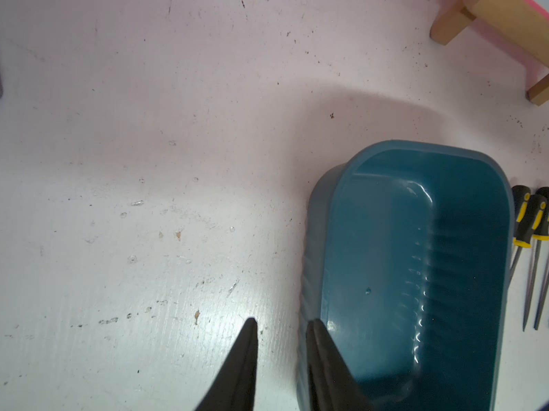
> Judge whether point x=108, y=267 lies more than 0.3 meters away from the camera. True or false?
False.
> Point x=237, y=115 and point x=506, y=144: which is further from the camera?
Point x=506, y=144.
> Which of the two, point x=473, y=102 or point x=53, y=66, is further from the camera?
Point x=473, y=102.
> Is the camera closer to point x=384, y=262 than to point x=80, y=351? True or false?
False.
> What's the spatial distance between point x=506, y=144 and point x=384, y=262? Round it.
0.20 meters.
